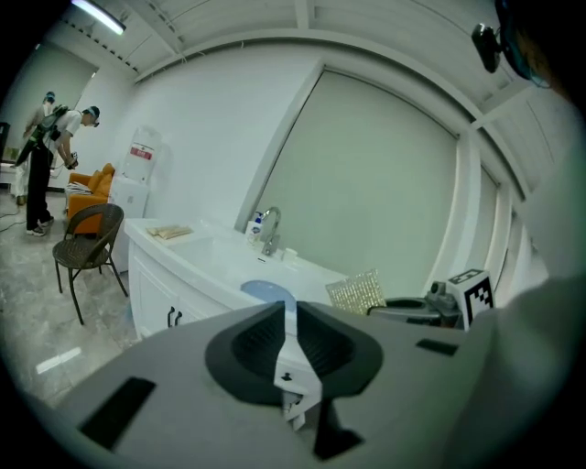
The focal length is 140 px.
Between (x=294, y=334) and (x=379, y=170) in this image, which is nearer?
(x=294, y=334)

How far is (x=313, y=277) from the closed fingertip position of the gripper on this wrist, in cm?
67.1

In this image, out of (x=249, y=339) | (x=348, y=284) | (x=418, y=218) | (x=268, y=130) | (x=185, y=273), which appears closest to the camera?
(x=249, y=339)

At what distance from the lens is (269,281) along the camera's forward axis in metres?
0.69

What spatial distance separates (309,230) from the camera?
937 millimetres

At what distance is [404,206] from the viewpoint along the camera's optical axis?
86.5cm

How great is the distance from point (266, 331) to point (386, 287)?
3.831 ft

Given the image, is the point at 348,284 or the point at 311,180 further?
the point at 311,180

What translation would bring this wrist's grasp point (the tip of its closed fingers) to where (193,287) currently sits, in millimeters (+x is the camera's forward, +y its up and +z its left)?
(232, -101, 296)

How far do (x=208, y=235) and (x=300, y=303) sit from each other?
730mm

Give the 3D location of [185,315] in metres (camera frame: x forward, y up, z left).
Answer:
(0.359, -0.275, 0.359)

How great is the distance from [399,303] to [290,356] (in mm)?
331

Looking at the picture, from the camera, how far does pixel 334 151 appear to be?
0.90 metres

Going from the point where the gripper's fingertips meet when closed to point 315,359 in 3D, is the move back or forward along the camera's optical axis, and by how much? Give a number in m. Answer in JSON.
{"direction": "back", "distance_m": 0.034}

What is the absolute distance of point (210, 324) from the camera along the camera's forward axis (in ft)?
0.20

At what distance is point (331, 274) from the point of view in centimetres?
77.9

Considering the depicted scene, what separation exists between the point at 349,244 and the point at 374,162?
64.7 cm

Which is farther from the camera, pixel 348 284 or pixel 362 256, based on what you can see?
pixel 362 256

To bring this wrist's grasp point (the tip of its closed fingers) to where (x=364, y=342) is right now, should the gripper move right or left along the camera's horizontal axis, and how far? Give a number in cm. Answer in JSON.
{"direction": "right", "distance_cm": 2.5}

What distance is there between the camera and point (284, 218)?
94.9 centimetres

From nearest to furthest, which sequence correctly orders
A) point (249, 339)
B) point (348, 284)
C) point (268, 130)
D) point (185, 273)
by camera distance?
1. point (249, 339)
2. point (348, 284)
3. point (185, 273)
4. point (268, 130)

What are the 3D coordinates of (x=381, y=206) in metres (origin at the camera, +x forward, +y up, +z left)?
(0.883, 0.203, -0.647)

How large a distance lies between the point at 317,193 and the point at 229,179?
0.59 metres

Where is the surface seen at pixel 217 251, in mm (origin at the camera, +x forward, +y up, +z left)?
(691, -91, 401)

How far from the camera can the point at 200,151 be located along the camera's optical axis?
0.83 m

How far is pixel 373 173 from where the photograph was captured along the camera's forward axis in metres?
0.88

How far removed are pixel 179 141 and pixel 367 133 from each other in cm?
154.8
